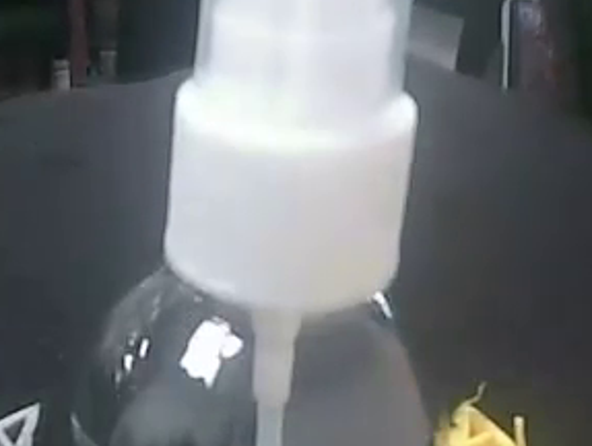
Prompt: what depth is pixel (248, 360) at
Response: Pixel (248, 360) sits about 4.1 in away.

Prompt: I want to know how far pixel (562, 339) is from the camera.
Response: It's roughly 11.4 in from the lens.

Prompt: Estimate the distance between the camera and pixel (539, 337).
Response: I'd say 11.4 in.

Prompt: Give an estimate of the distance between pixel (562, 339) and pixel (248, 360).
Response: It comes to 8.1 in.

Prompt: Can you tell how much farther the camera is from pixel (7, 271) than from pixel (314, 438)?
Response: by 7.2 in

Prompt: Please report the distance between the lens and pixel (229, 364).
Response: Around 4.1 in.

